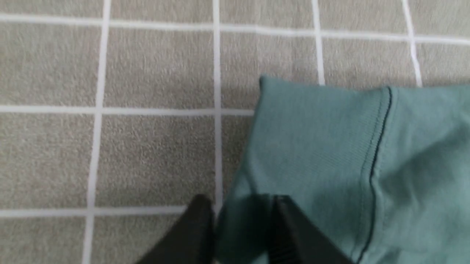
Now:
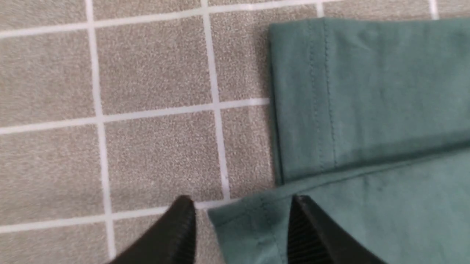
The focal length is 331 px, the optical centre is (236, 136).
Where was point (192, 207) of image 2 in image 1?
on the gripper
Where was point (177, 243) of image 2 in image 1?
on the gripper
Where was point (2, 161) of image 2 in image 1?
out of view
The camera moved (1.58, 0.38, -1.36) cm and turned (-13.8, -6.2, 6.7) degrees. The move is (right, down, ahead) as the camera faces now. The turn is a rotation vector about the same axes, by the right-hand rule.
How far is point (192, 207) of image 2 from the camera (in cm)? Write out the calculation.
Same point in image 1: it moves with the camera, so can't triangulate
Depth: about 10.5 cm
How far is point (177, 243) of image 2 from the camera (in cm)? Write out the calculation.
Same point in image 1: it moves with the camera, so can't triangulate
Depth: about 8.5 cm
